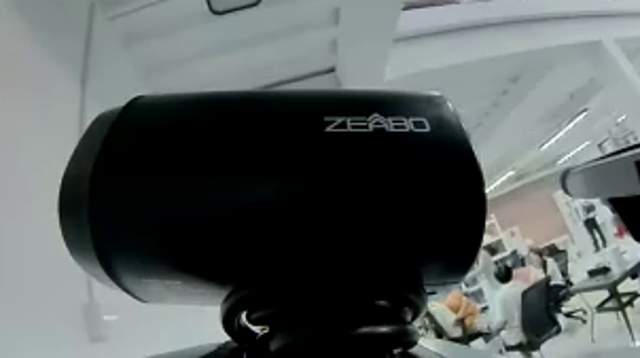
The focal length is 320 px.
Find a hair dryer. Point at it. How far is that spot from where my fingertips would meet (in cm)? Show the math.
Where the fingertips would meet: pixel (331, 335), depth ≈ 11.0 cm
Hair dryer: pixel (276, 202), depth ≈ 9.6 cm
Ahead = object depth − fingertip depth = 9.6 − 11.0 = -1.4 cm
Right of the fingertips ≈ -1.8 cm
Down from the fingertips ≈ -4.9 cm
Total distance = √(ahead² + right² + down²) = √((-1.4)² + (-1.8)² + (-4.9)²) = 5.4 cm
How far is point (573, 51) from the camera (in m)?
2.012
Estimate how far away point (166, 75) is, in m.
1.530
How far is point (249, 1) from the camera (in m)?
0.902
